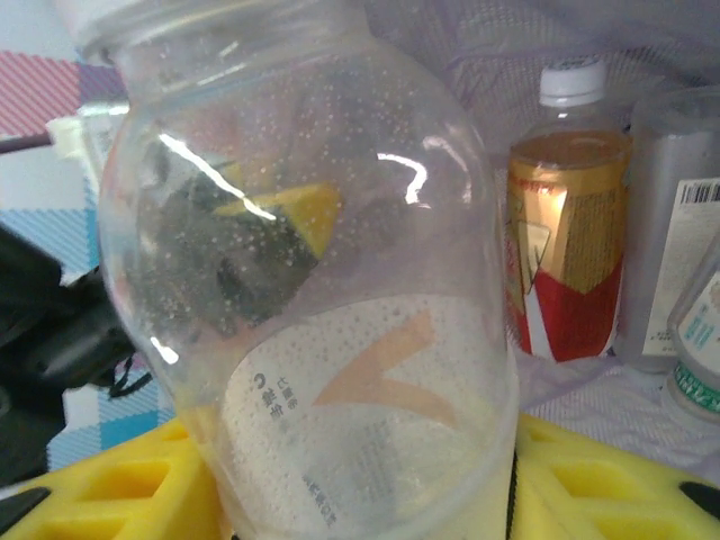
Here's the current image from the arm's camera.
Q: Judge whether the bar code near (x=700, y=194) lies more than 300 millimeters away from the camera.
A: No.
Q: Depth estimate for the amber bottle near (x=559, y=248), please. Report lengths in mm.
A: 253 millimeters.
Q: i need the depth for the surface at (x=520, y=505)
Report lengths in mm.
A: 68 millimeters.
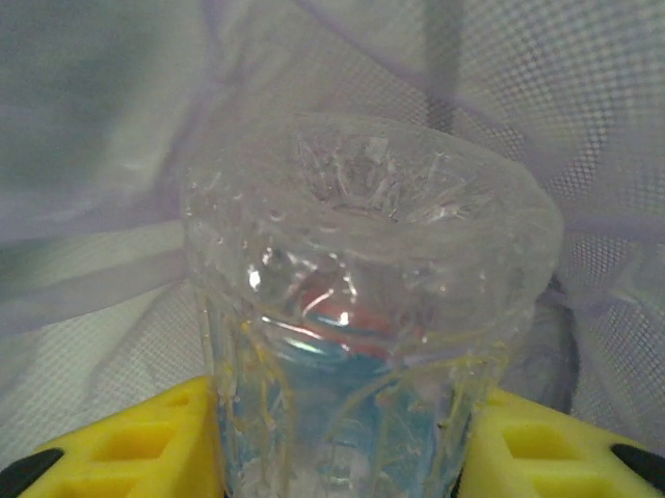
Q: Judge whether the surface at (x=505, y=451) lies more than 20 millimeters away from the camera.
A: Yes.
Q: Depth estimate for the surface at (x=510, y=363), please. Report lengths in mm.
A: 258 millimeters.
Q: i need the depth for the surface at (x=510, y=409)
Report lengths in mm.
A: 75 millimeters.
